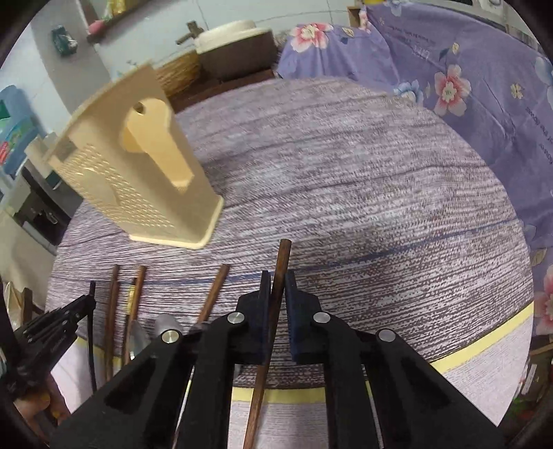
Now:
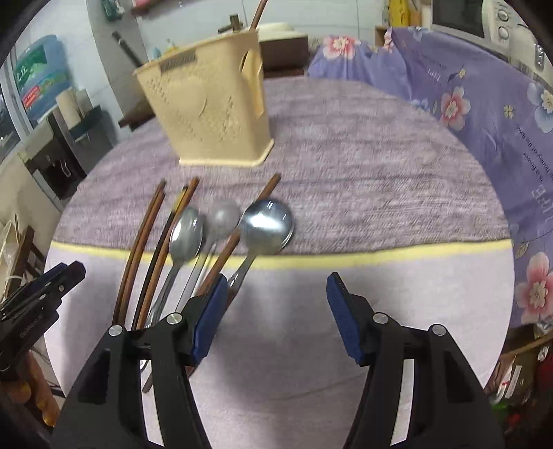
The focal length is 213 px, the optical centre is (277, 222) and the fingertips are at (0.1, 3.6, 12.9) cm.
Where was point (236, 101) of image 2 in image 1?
[139, 188]
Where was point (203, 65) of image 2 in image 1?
[86, 150]
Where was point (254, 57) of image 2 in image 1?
[157, 106]
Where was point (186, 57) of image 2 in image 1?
[68, 144]
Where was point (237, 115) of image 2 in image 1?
[150, 202]
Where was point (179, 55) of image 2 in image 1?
[61, 143]
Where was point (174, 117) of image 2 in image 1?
[98, 202]
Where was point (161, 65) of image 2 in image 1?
[56, 153]
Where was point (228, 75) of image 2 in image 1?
[114, 159]
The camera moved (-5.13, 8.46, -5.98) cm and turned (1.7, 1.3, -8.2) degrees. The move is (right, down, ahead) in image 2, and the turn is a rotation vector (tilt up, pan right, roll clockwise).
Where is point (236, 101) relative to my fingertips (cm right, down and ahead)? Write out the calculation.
Same point in image 1: (139, 188)
Lens distortion: too large to triangulate
Depth by eye ≈ 17.9 cm
Right of the camera ≈ -3.9 cm
Down from the camera ≈ -11.8 cm
From the fingertips = (right, down, depth) - fingertips = (-3.9, -11.8, 17.9) - (0.1, 3.6, 12.9) = (-4.0, -15.4, 5.0) cm
Between the fingers? no
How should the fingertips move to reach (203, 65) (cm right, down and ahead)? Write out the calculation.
Same point in image 1: (86, 150)
Lens distortion: too large to triangulate
Depth by eye ≈ 14.8 cm
Right of the camera ≈ -6.8 cm
Down from the camera ≈ -14.6 cm
From the fingertips = (right, down, depth) - fingertips = (-6.8, -14.6, 14.8) - (0.1, 3.6, 12.9) = (-6.9, -18.2, 1.9) cm
Between the fingers? no
